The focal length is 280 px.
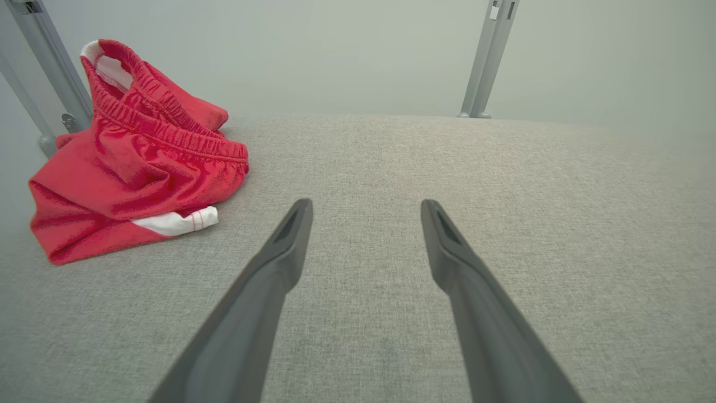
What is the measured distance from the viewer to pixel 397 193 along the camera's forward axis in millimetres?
238

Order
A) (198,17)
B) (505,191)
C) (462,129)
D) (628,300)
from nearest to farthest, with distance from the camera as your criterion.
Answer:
1. (628,300)
2. (505,191)
3. (462,129)
4. (198,17)

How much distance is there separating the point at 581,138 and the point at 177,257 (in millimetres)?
443

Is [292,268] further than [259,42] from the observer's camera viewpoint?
No

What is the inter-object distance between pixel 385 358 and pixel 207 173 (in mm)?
175

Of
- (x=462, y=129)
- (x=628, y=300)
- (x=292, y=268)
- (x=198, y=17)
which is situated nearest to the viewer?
(x=292, y=268)

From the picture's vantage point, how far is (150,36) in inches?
21.44

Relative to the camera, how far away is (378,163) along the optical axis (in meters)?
0.273

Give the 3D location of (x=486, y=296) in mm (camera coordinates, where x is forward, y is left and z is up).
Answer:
(70, -33, -26)

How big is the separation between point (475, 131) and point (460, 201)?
145 mm

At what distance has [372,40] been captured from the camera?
0.587 meters

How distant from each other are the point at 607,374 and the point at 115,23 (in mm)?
860

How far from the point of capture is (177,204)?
0.189m

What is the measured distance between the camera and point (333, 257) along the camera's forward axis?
0.186 meters

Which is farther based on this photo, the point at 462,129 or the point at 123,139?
the point at 462,129

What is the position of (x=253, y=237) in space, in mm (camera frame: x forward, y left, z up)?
(198, 77, -30)

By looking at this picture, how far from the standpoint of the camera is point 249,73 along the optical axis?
0.612 m

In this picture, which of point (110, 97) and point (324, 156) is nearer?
point (110, 97)

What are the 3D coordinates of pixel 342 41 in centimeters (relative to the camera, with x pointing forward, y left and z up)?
(58.4, 3.7, 33.1)

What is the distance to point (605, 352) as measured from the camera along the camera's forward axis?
0.145 meters

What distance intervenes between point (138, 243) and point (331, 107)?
21.99 inches

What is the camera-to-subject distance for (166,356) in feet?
0.454

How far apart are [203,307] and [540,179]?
0.293 m
